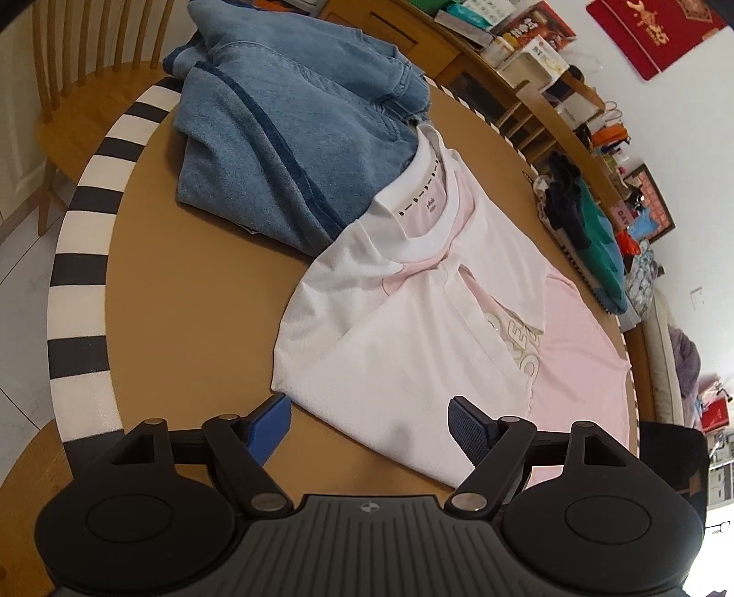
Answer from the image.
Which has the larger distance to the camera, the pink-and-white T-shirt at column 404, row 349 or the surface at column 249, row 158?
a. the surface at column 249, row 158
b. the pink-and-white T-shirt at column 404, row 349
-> b
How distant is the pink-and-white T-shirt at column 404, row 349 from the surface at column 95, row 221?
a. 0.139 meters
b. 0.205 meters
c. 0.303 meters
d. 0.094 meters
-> b
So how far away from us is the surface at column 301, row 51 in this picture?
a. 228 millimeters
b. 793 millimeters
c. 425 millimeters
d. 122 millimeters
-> a
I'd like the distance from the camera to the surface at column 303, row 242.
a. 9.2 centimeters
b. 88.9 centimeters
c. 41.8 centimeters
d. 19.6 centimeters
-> d
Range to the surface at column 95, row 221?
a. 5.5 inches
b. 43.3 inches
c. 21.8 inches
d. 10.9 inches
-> a
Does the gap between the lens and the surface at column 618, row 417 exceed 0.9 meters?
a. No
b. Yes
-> a
